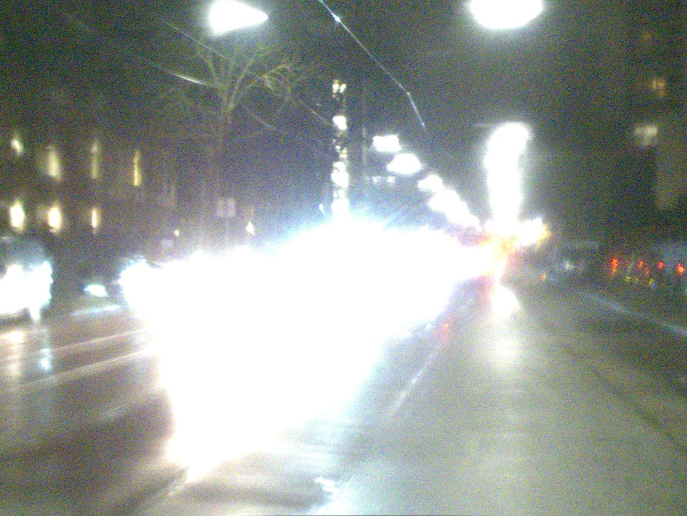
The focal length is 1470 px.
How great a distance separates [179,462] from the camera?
1016cm

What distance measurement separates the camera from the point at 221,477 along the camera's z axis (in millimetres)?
9851

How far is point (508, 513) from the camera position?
876 centimetres

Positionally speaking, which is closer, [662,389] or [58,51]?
[662,389]

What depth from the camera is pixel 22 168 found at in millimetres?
62900

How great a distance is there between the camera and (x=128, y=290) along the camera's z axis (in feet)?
135

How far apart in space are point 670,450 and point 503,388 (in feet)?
15.4

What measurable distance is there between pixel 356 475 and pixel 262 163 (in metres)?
64.3

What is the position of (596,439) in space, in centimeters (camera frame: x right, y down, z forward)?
(208, 149, 1212)

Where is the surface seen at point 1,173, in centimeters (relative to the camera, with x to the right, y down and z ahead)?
(-1398, -343, 6025)

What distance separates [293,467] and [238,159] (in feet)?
150

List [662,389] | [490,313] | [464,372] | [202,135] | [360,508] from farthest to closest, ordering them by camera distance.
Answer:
[490,313] → [202,135] → [464,372] → [662,389] → [360,508]

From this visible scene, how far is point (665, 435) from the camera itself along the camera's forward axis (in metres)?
12.7

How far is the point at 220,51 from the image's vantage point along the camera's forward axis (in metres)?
54.7

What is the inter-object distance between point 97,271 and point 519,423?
2895cm

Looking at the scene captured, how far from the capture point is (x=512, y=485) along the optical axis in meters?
9.82

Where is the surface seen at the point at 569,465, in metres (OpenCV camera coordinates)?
(1.66, 1.51, 10.78)

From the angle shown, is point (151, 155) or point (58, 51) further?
point (151, 155)

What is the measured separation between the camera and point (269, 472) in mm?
9998

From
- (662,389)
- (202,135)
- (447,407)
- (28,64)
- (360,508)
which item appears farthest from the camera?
(202,135)

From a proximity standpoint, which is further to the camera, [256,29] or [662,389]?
[256,29]

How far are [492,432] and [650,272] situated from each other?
4032 cm

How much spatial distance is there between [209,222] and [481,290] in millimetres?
10667
